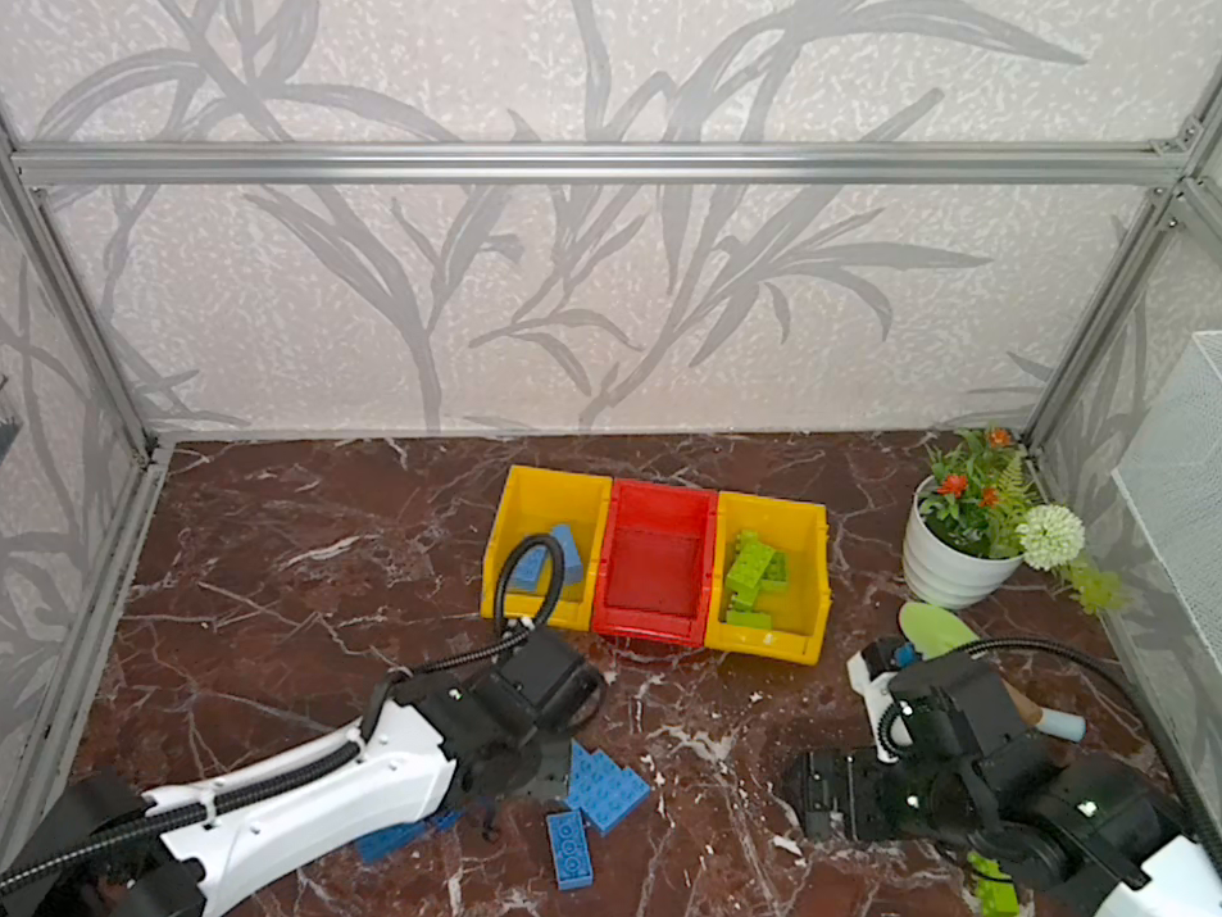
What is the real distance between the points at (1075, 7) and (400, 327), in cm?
75.7
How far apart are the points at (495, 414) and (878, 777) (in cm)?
72.2
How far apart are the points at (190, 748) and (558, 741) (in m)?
0.417
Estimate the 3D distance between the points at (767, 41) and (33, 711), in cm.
102.7
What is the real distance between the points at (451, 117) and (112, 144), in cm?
34.6
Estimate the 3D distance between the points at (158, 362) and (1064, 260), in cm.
108.3
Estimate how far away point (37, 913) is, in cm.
44.7
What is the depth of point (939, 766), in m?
0.605
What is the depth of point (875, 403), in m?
1.252
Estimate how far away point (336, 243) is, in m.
1.053
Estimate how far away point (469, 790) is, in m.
0.607
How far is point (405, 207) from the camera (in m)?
1.021
